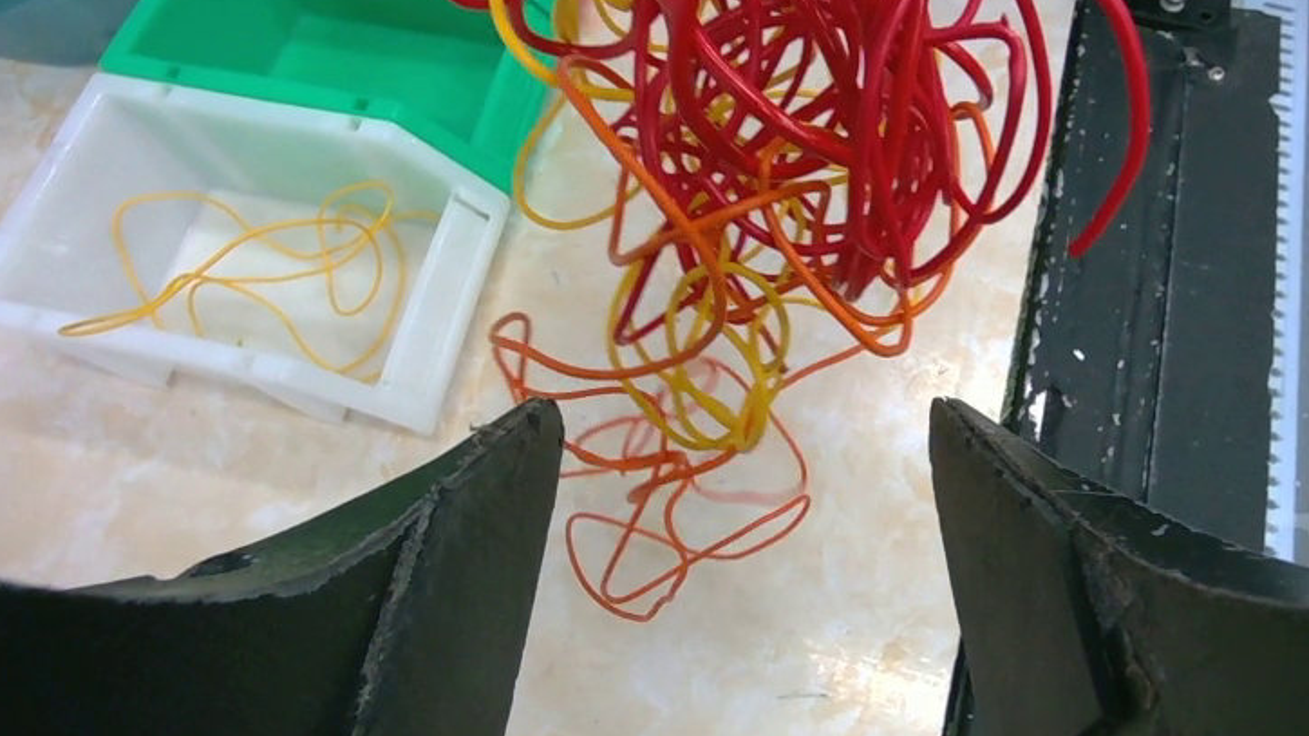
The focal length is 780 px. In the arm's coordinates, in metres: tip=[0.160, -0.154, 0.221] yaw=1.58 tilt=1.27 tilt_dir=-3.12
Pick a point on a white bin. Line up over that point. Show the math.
White bin: pixel (217, 371)
Where the gripper would land: (769, 551)
Error right in the picture ~ -0.208 m
Error up in the picture ~ 0.056 m
Picture right, in the arm's axes = (cos(yaw), sin(yaw)) = (cos(1.58), sin(1.58)) = (-0.009, 1.000)
Picture up, in the arm's axes = (-sin(yaw), cos(yaw)) = (-1.000, -0.009)
Move = error right * picture right + error up * picture up = -0.208 * (-0.009, 1.000) + 0.056 * (-1.000, -0.009) = (-0.054, -0.209) m
New position = tip + move = (0.160, -0.154) + (-0.054, -0.209) = (0.106, -0.363) m
Length of the move = sqrt((-0.054)**2 + (-0.209)**2) = 0.216 m
Lined up to begin with (within 0.02 m)? 0.216 >= 0.02, so no
